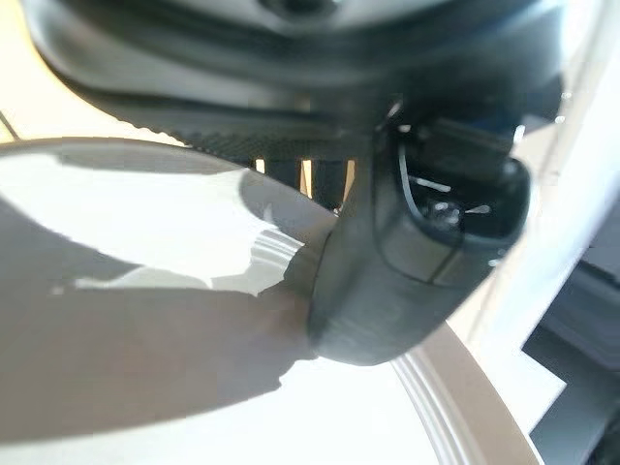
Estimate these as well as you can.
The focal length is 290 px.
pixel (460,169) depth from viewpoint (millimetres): 55
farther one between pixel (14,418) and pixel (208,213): pixel (208,213)
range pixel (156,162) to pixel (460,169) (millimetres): 86
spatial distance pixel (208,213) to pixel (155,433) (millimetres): 70
